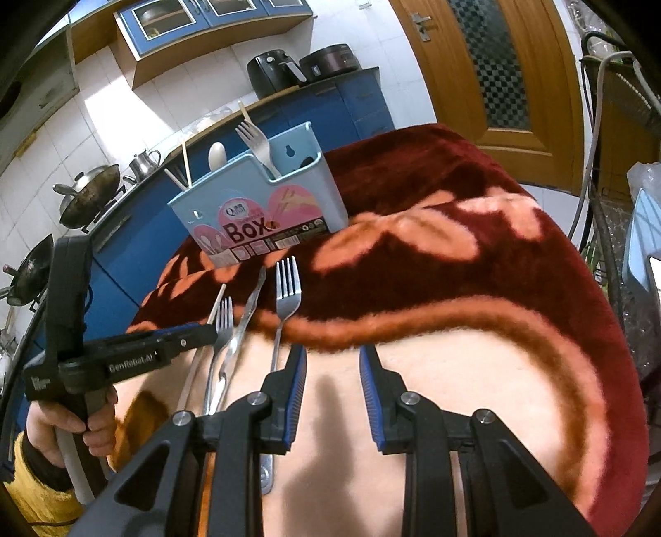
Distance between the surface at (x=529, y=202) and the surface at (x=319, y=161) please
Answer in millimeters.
approx. 199 millimeters

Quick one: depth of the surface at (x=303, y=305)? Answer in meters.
approx. 0.191 meters

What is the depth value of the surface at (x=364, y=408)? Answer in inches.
approx. 4.7 inches

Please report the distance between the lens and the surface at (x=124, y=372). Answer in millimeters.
approx. 107 millimeters

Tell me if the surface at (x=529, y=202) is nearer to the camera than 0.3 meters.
yes

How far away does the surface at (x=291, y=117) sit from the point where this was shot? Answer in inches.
approx. 33.3 inches

